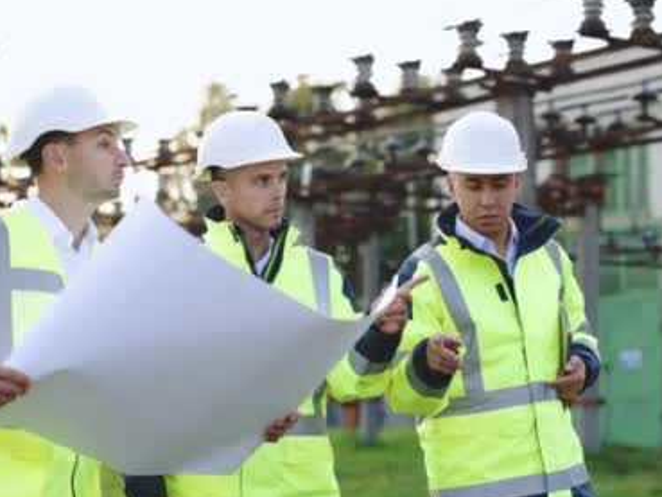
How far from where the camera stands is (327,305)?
3.90m

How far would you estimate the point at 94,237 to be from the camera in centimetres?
365

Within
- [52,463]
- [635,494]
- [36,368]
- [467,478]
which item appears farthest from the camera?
[635,494]

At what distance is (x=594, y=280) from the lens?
57.5 feet

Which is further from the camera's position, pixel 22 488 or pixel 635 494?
pixel 635 494

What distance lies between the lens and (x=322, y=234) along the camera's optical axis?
20.4 m

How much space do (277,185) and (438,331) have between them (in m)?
0.64

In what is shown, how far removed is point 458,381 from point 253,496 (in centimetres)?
74

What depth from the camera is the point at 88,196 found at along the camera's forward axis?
357 centimetres

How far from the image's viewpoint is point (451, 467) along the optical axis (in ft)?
13.8

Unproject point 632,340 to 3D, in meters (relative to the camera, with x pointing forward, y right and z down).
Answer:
(21.96, 4.47, 1.36)

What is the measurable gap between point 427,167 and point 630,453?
5.58 metres

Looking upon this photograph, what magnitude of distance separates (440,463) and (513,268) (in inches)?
23.7

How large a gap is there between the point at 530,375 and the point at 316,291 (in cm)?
71

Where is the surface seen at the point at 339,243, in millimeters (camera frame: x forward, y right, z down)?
(21120, 127, -76)

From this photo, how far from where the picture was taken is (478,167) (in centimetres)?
424

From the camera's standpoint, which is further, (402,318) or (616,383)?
(616,383)

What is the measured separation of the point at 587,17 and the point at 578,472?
7032 millimetres

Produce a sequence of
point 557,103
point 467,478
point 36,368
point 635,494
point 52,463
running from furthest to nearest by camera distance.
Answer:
1. point 557,103
2. point 635,494
3. point 467,478
4. point 52,463
5. point 36,368

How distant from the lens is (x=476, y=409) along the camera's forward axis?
4.19 m

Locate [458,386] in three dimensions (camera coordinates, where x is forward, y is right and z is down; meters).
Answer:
(4.18, 0.36, 0.39)

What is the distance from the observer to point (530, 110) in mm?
13056

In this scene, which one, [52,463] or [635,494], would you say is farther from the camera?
[635,494]
